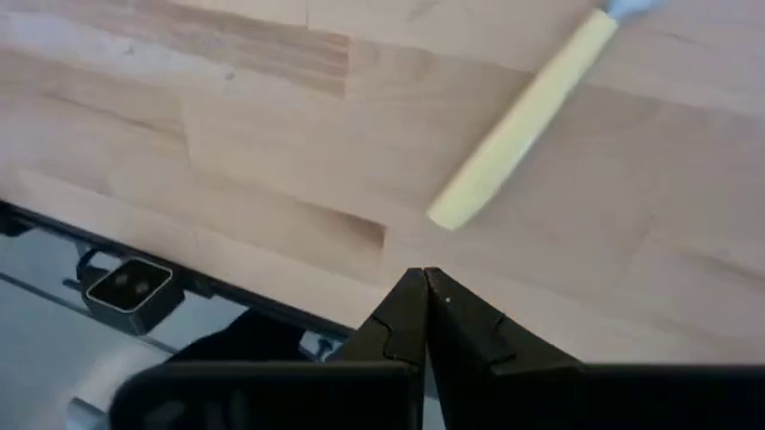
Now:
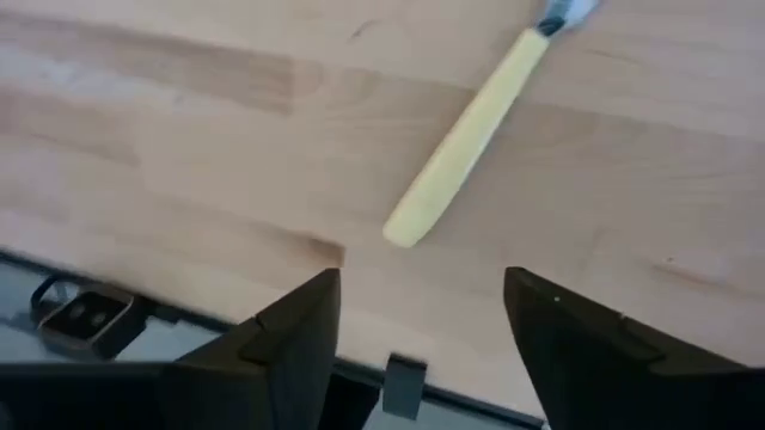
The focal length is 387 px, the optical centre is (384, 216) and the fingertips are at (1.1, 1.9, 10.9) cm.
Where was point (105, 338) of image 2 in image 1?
[146, 307]
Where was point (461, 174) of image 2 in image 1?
[512, 161]
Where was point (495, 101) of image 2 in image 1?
[555, 86]
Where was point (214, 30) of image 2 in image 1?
[270, 6]
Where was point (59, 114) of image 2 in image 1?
[110, 86]
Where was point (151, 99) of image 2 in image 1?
[202, 75]
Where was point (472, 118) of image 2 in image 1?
[529, 104]
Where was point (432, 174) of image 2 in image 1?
[481, 161]
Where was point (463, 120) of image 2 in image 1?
[518, 105]
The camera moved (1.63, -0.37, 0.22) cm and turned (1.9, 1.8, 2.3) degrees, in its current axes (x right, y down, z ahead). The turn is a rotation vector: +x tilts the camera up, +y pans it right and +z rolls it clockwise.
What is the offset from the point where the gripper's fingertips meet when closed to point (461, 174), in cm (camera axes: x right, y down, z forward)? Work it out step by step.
Same point in image 1: (512, 161)
Lens distortion: small
Corrected for the turn = (512, 161) rotated by (-1.9, -1.8, -2.3) degrees = (496, 170)
Shift in x = 496 − 461 = 35 px
Pixels from centre = 496 − 384 = 112 px
Depth = (focal length × move right − pixels from centre × move ahead) ÷ shift = (387 × 1.63 − 112 × 0.22) ÷ 35 = (630.81 − 24.64) ÷ 35 = 606.17 ÷ 35 = 17.3 cm
Right of the camera = (x − centre x) × depth ÷ focal length = (461 − 384) × 17.3 ÷ 387 = 3.4 cm
Down from the camera = (y − centre y) × depth ÷ focal length = (174 − 216) × 17.3 ÷ 387 = -1.9 cm
From the fingertips = (right, down, depth) − fingertips = (3.4, -1.9, 17.3) − (1.1, 1.9, 10.9) = (2.3, -3.8, 6.4) cm
Between the fingers? no
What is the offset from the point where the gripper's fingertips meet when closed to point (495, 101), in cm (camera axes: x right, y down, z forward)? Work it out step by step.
Same point in image 1: (555, 86)
Lens distortion: small
Corrected for the turn = (555, 86) rotated by (-1.9, -1.8, -2.3) degrees = (534, 95)
Shift in x = 534 − 495 = 39 px
Pixels from centre = 534 − 384 = 150 px
Depth = (focal length × move right − pixels from centre × move ahead) ÷ shift = (387 × 1.63 − 150 × 0.22) ÷ 39 = (630.81 − 33) ÷ 39 = 597.81 ÷ 39 = 15.3 cm
Right of the camera = (x − centre x) × depth ÷ focal length = (495 − 384) × 15.3 ÷ 387 = 4.4 cm
Down from the camera = (y − centre y) × depth ÷ focal length = (101 − 216) × 15.3 ÷ 387 = -4.5 cm
From the fingertips = (right, down, depth) − fingertips = (4.4, -4.5, 15.3) − (1.1, 1.9, 10.9) = (3.3, -6.4, 4.4) cm
Between the fingers? no
